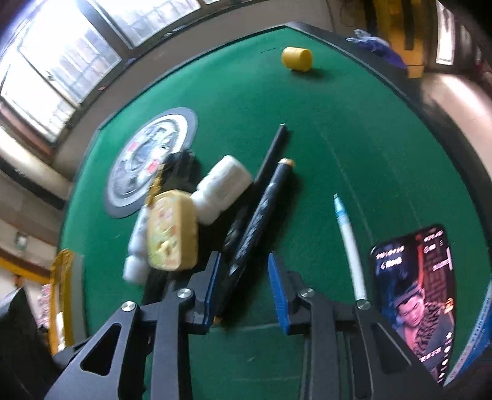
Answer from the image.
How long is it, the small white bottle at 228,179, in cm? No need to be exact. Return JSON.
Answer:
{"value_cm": 5}
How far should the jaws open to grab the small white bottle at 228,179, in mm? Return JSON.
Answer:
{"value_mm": 32}
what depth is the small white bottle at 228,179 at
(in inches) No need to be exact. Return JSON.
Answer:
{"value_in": 6}
